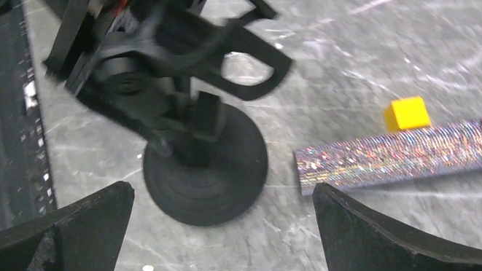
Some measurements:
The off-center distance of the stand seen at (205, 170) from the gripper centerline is 0.018 m left.
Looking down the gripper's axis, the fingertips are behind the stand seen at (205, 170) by 0.086 m.
